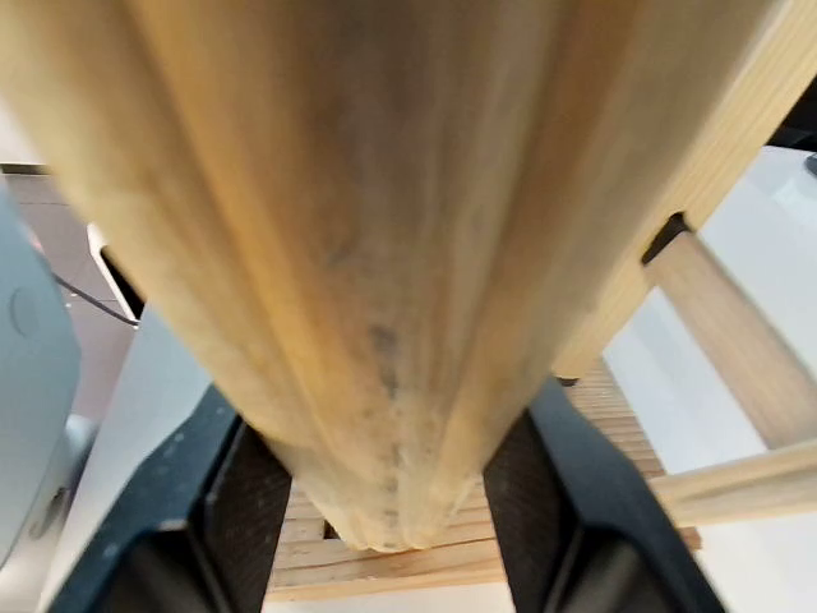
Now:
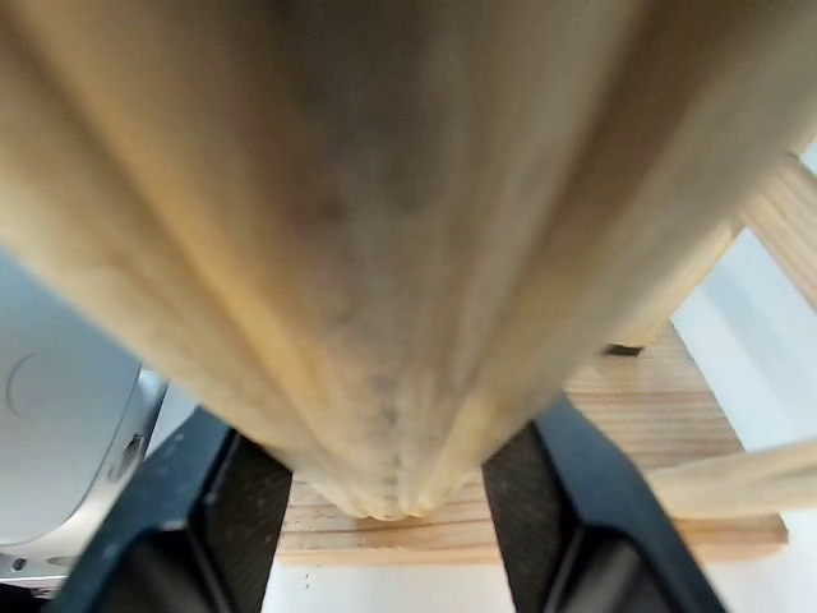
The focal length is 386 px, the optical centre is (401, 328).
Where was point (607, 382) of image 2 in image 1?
hidden
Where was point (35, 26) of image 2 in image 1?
out of view
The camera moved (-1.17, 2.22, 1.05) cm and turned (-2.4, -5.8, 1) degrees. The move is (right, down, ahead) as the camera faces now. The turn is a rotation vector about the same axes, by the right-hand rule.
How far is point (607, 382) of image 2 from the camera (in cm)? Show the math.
Match in image 1: hidden, so can't triangulate
Depth: about 20.6 cm
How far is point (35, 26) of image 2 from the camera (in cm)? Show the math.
Match in image 1: out of view, so can't triangulate
Depth: about 3.0 cm
